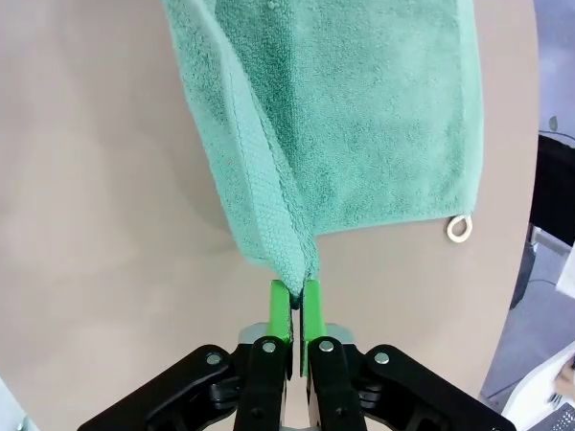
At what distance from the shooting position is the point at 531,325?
73.03 inches

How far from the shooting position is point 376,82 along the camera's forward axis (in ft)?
0.766

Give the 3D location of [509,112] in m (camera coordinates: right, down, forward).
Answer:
(0.208, -0.097, 0.270)

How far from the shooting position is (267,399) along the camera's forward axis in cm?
8.0

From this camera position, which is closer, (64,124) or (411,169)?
(64,124)

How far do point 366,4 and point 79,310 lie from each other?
325 millimetres

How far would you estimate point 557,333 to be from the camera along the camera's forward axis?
2.029m

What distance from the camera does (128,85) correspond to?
200 mm

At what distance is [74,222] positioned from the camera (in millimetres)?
221

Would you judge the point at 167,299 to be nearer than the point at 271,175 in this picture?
No

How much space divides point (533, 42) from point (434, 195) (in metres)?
0.198

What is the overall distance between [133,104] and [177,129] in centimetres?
3.5

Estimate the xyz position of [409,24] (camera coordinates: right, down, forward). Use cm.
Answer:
(9.2, -14.4, 22.3)

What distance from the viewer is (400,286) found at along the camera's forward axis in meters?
0.303

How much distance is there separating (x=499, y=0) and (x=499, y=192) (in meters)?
0.187

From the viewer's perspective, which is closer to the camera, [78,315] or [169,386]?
[169,386]

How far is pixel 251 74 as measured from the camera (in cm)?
21.2
